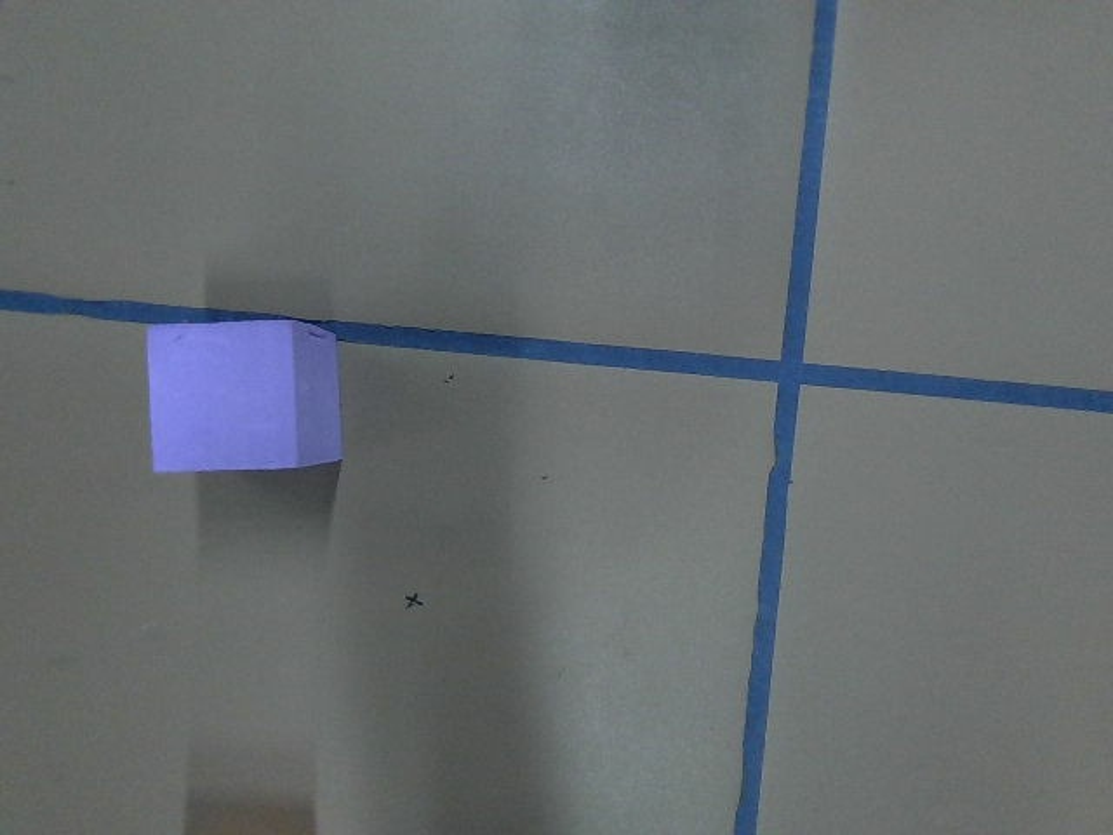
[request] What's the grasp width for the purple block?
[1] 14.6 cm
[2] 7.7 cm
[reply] 2
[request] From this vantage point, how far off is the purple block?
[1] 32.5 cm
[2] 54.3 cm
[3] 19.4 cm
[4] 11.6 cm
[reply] 1
